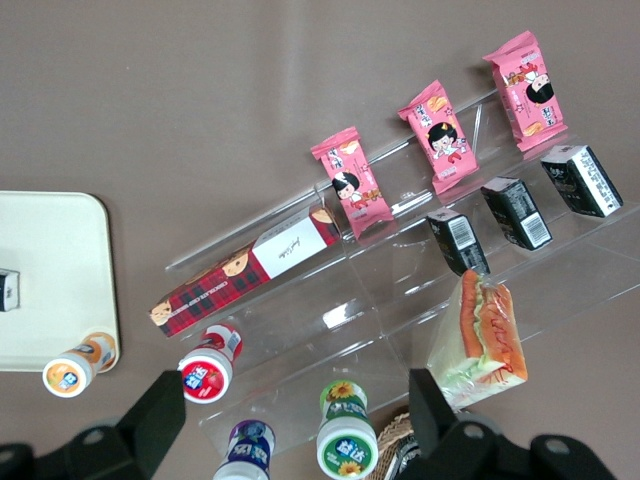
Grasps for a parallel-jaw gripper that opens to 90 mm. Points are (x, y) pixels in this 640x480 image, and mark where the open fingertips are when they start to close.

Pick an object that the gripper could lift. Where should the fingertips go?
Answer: [[60, 345], [99, 385]]

